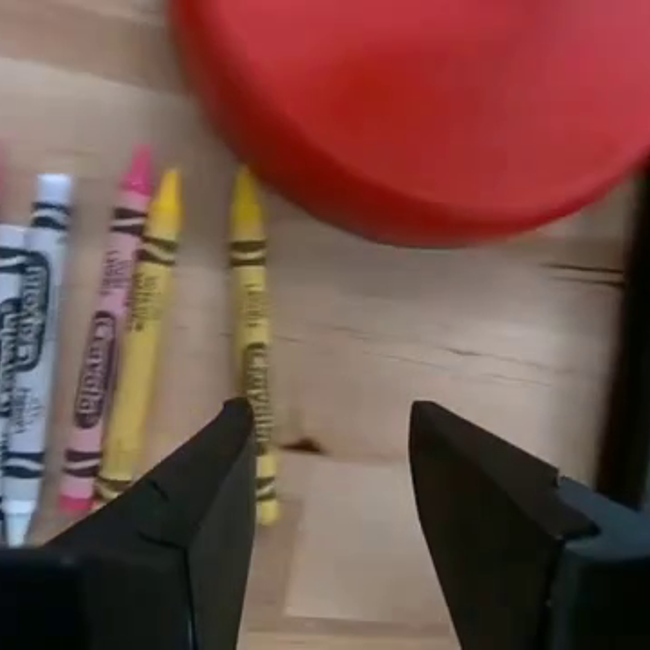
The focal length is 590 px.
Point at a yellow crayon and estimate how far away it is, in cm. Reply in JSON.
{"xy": [250, 242], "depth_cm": 15.4}
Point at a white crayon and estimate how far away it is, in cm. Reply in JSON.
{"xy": [6, 255], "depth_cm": 14.2}
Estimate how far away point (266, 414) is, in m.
0.156
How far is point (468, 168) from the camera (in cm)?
14.0
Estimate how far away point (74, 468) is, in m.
0.146
